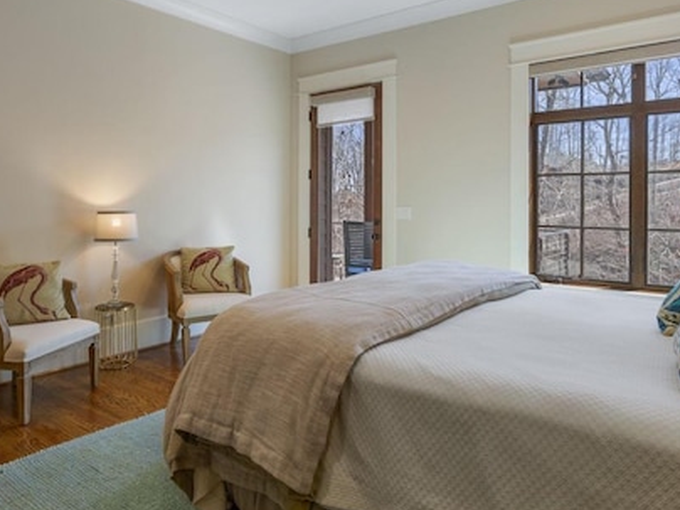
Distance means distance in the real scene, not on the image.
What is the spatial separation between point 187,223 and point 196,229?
0.36ft

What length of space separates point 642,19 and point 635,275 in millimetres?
1741

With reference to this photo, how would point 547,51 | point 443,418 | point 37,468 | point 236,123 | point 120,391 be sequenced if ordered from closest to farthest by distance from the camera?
point 443,418 < point 37,468 < point 120,391 < point 547,51 < point 236,123

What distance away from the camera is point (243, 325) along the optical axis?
1681 millimetres

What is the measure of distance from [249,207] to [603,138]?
120 inches

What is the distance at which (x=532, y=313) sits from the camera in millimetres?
2069

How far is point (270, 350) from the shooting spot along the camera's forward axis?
61.6 inches

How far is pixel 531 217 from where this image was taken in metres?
4.02

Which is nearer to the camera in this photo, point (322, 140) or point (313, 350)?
point (313, 350)

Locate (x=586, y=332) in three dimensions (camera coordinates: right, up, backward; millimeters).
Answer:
(849, -265, -1823)

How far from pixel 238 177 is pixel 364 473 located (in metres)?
3.76

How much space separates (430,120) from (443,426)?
348cm

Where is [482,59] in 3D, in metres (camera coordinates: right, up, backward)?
(1.14, 1.59, -4.06)

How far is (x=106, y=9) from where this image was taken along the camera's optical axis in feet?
11.7

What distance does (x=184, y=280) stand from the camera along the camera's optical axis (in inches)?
159

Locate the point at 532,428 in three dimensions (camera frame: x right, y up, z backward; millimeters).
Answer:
(431, -390, -1189)

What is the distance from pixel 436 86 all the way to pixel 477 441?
11.9 ft

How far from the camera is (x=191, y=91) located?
4.24 metres

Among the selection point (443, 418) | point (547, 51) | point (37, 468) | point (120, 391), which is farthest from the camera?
point (547, 51)

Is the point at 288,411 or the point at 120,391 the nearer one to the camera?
the point at 288,411

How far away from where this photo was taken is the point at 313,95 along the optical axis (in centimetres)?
506

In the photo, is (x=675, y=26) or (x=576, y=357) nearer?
(x=576, y=357)

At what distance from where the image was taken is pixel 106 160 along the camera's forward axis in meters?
3.67
